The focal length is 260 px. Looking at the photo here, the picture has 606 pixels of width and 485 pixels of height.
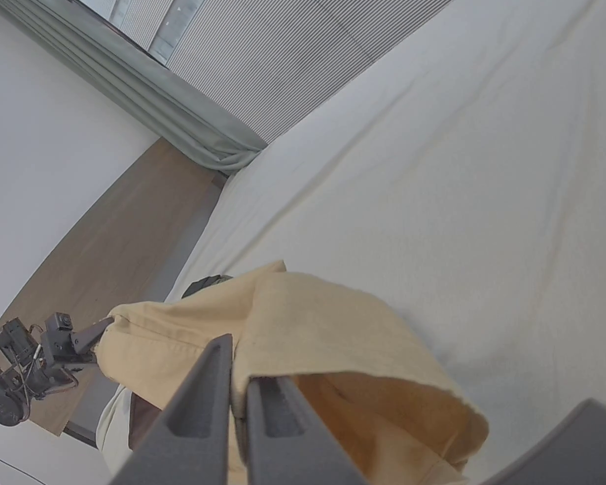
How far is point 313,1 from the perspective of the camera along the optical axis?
825 millimetres

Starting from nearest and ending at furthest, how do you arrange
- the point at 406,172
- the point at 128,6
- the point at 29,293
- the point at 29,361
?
the point at 29,361 → the point at 406,172 → the point at 29,293 → the point at 128,6

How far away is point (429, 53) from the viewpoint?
23.01 inches

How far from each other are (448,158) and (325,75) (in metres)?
0.960

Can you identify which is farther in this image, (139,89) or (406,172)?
(139,89)

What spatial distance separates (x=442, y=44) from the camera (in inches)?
21.97

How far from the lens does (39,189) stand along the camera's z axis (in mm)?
686

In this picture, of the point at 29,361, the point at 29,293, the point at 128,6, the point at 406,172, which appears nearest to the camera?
the point at 29,361

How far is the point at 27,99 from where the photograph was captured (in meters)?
0.660

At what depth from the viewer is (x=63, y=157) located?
795 millimetres

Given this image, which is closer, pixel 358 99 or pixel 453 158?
pixel 453 158

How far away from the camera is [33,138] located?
683mm

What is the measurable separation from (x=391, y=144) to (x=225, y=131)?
3.196 feet

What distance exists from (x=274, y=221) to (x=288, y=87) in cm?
83.8

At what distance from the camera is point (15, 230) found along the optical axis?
58.2 centimetres

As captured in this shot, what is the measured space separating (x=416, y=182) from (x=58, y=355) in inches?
22.49

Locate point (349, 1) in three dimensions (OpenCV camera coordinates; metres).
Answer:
(0.267, -0.990, 0.818)

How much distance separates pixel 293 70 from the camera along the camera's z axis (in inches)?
41.93

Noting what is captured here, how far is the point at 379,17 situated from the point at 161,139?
1.264m

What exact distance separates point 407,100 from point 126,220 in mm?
1125

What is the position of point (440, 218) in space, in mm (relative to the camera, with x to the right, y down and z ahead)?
(187, -28, 339)

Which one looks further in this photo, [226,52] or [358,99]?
[226,52]

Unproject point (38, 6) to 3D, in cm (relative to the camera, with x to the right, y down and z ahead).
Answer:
(-136.9, -128.4, 50.9)
